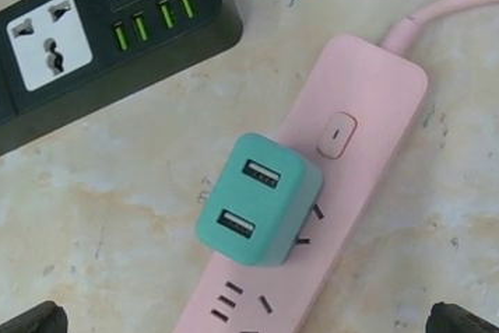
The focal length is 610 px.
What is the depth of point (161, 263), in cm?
27.9
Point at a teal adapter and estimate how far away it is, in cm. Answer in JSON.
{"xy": [264, 192], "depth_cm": 19.4}
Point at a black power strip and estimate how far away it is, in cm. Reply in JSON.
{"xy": [137, 17], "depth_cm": 25.6}
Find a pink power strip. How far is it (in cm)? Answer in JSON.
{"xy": [248, 307], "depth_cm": 24.0}
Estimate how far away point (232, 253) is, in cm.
19.6
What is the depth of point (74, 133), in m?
0.291
